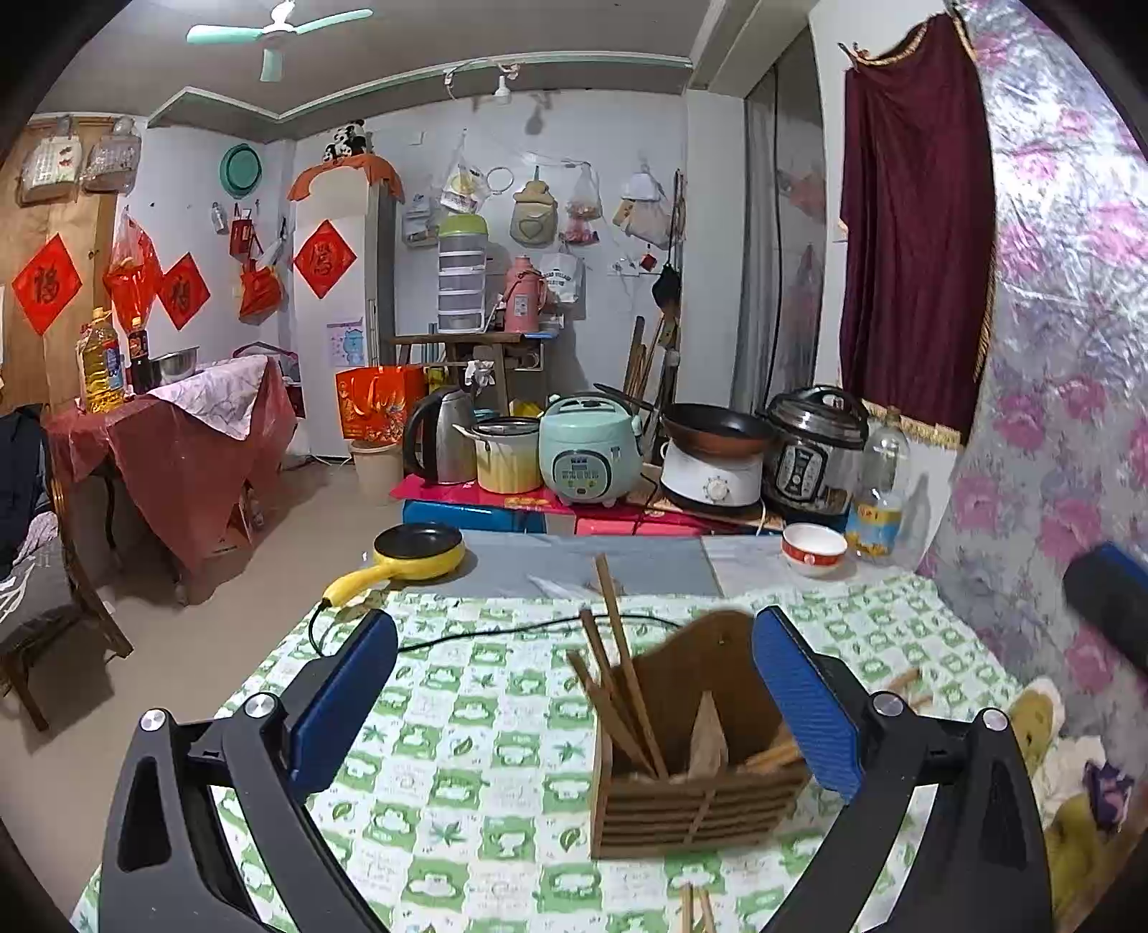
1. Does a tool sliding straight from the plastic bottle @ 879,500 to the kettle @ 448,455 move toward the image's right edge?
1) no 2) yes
1
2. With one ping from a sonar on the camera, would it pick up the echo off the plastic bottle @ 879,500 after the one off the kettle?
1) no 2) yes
1
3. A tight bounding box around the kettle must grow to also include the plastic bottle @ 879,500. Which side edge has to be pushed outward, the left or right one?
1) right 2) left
1
